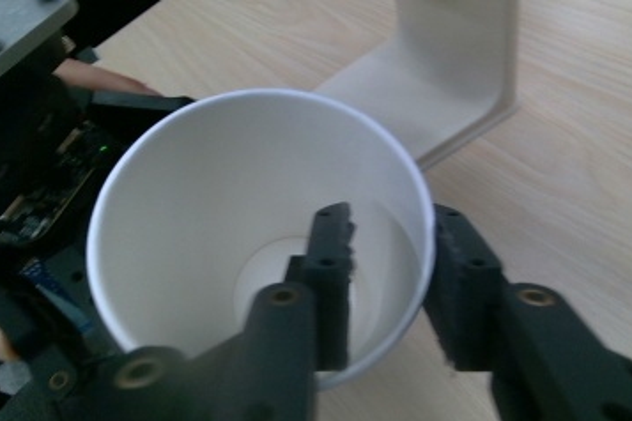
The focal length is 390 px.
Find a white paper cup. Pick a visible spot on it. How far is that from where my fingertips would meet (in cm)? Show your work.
Where the fingertips would meet: pixel (382, 234), depth ≈ 11.2 cm
White paper cup: pixel (262, 154), depth ≈ 13.4 cm
Ahead = object depth - fingertip depth = 13.4 - 11.2 = 2.2 cm
Right of the fingertips ≈ -4.0 cm
Down from the fingertips ≈ -2.6 cm
Total distance = √(ahead² + right² + down²) = √(2.2² + (-4.0)² + (-2.6)²) = 5.3 cm
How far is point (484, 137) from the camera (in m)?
0.216
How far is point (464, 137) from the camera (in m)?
0.220
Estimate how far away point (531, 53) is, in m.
0.237
